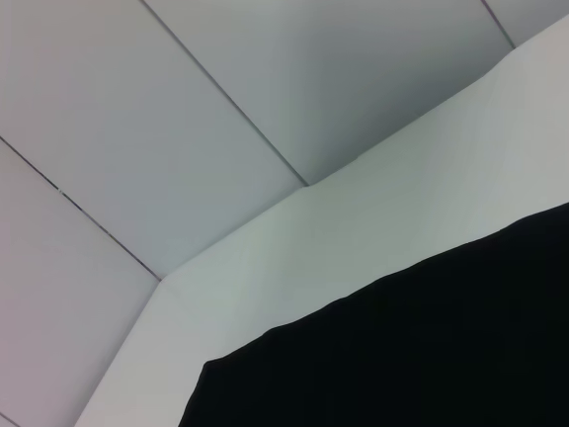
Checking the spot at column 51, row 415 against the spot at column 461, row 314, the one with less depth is the spot at column 461, row 314.
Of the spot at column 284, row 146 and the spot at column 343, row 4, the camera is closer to the spot at column 343, row 4.
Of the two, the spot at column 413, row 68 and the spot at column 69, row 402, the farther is the spot at column 69, row 402.
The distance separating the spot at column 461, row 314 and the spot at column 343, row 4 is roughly 50.1 cm.
